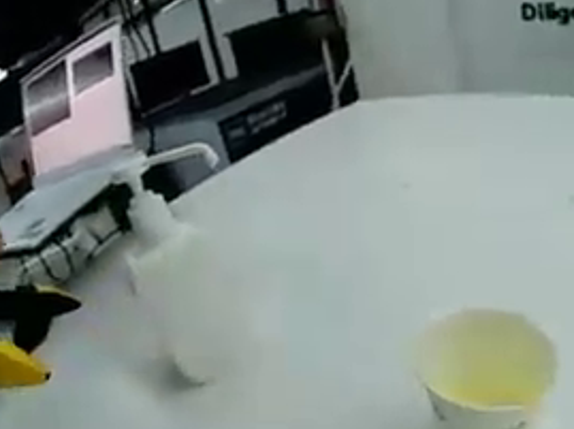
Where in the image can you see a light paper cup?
x=487, y=385
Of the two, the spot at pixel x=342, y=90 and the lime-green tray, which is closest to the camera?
I can't spot any lime-green tray.
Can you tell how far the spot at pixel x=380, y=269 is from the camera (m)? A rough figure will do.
Approximately 0.45 metres.
